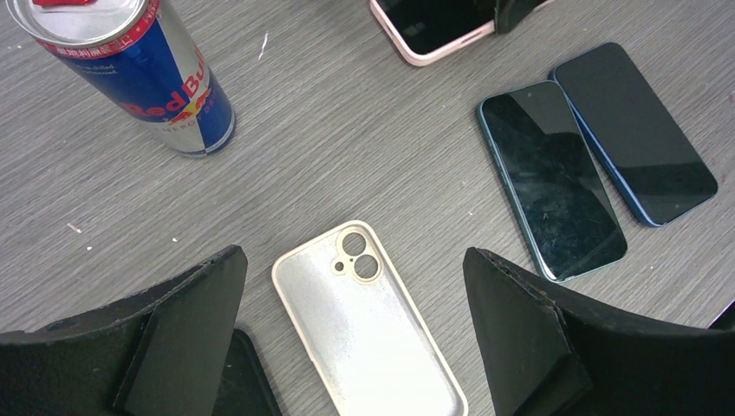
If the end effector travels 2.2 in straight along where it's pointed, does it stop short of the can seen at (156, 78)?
Yes.
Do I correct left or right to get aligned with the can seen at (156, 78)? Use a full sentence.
The can seen at (156, 78) is positioned to the gripper's left.
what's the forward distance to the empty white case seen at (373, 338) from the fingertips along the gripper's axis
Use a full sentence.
Moving straight along its axis, the tool tip reaches the level of the empty white case seen at (373, 338) after 0.014 m.
